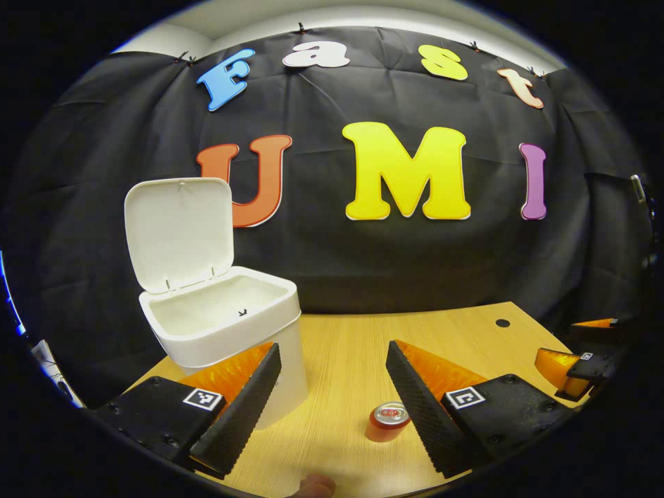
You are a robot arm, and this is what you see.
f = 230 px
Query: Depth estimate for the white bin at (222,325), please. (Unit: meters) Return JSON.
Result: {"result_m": 0.177}
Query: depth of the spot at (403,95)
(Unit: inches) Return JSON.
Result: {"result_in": 18.3}
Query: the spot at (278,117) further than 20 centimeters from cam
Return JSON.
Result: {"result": true}
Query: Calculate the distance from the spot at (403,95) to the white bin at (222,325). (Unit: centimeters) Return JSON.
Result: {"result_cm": 71.9}
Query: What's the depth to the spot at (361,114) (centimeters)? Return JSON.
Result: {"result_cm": 48.5}
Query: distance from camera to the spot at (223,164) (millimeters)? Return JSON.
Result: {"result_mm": 538}
